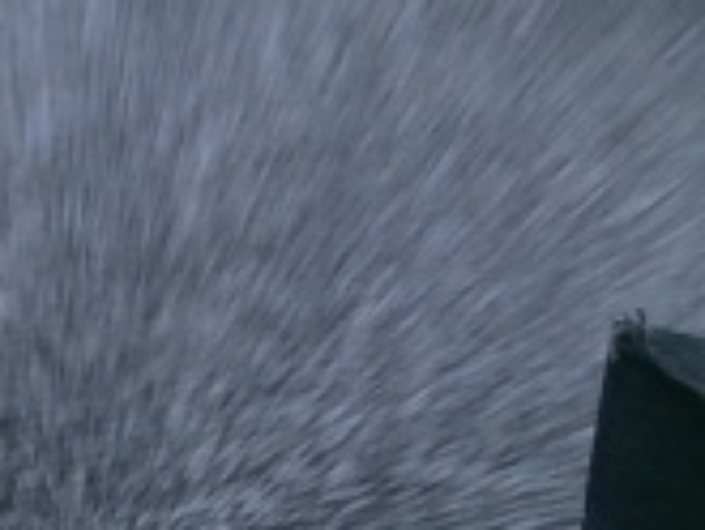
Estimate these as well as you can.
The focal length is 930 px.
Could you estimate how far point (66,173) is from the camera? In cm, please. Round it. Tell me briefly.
Approximately 17 centimetres.
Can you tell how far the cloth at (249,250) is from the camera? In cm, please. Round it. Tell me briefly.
Close to 17 centimetres.
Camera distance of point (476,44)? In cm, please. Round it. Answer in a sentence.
It's roughly 21 centimetres from the lens.
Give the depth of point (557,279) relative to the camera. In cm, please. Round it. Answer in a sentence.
Its depth is about 18 centimetres.
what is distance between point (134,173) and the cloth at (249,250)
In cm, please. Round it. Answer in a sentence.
They're about 3 centimetres apart.
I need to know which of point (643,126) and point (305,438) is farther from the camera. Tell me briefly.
Looks like point (643,126).
